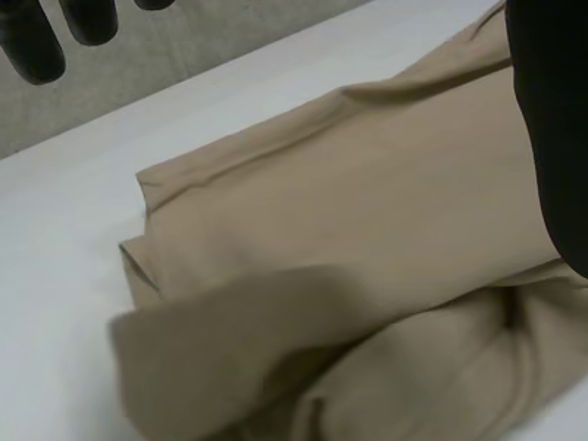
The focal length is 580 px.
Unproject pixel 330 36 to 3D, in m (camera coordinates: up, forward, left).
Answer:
(0.237, 0.737, -0.045)

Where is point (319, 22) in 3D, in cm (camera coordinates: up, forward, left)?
(27.4, 79.5, -3.5)

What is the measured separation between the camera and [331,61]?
2.150ft

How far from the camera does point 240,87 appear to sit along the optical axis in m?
0.662

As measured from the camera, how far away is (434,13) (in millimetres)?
717

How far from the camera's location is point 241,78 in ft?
2.250

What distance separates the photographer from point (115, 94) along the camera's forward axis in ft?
2.329

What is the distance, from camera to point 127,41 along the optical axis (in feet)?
2.281

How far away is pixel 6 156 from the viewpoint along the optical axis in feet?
2.211

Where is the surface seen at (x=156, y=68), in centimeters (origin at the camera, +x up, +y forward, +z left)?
(19.4, 72.3, 17.5)

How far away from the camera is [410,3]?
771 mm

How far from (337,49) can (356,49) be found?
2.8cm

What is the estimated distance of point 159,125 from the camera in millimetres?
626
